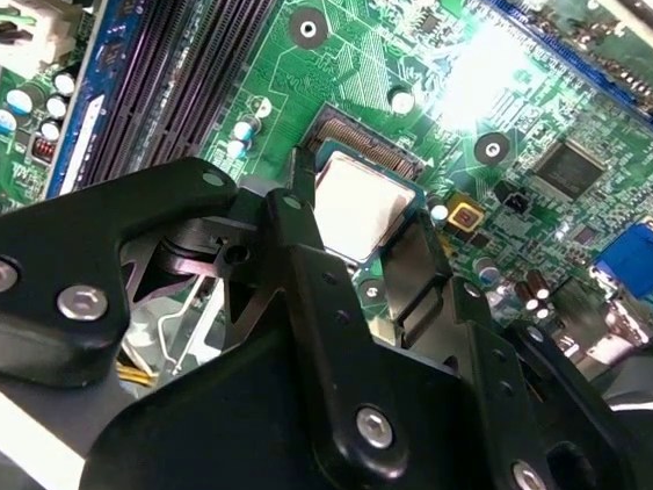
- how far is it the cpu at (361, 203) to the spot at pixel (523, 393)
(in cm)
- 7.8 cm.
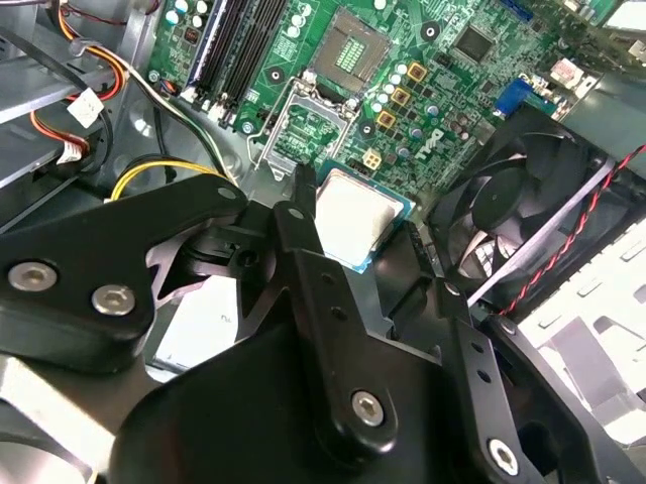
- how far is it the spot at pixel (580, 433) to the black case fan at (515, 212)
(in cm)
- 12.8 cm.
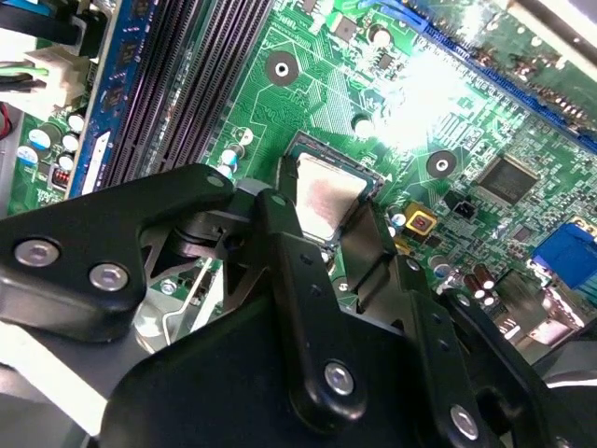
- how far is it the cpu at (326, 198) to the spot at pixel (582, 116)
(in cm)
- 8.8 cm.
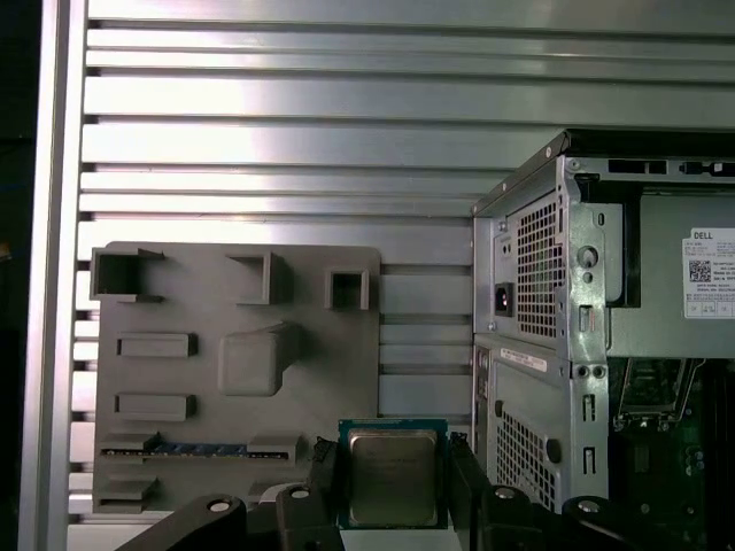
- how far is it the cpu at (393, 471) to the grey tray at (173, 299)
(in cm)
- 26.6 cm.
